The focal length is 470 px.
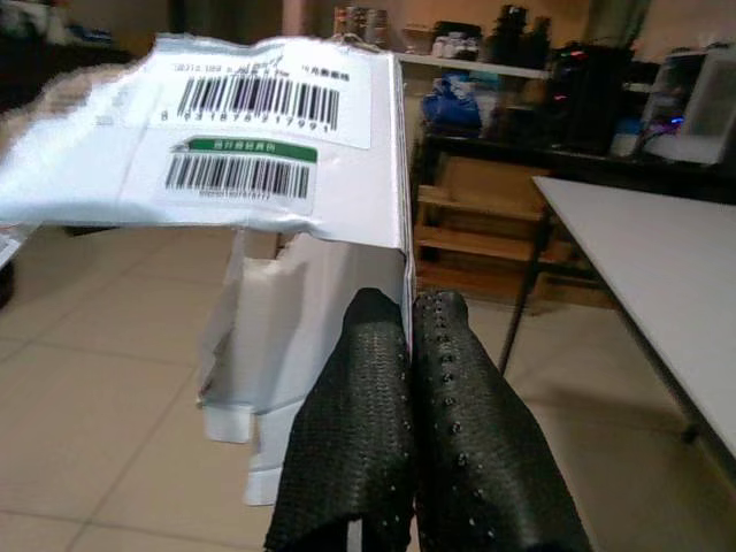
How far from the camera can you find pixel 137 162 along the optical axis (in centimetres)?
9.9

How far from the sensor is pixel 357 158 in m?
0.10

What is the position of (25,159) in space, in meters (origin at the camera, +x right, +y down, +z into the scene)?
(-0.072, -0.023, 0.098)

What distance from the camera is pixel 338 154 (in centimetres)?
10.5

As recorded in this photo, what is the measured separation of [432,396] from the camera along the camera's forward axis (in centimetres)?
6.6

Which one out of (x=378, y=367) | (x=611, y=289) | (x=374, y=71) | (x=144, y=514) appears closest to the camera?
(x=378, y=367)

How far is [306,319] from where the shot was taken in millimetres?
146

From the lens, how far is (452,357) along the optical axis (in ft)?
0.23

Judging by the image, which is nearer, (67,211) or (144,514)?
(67,211)

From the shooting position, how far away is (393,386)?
0.06 meters

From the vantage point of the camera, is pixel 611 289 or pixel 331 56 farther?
pixel 611 289

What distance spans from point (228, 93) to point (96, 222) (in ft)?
0.14

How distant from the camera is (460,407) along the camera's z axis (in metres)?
0.06

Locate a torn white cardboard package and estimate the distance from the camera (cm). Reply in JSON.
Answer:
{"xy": [266, 174], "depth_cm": 9.8}

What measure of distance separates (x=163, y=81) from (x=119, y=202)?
0.129 feet

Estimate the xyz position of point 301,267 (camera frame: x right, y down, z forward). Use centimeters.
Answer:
(-2.2, -0.1, 15.5)

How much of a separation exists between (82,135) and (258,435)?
89 millimetres
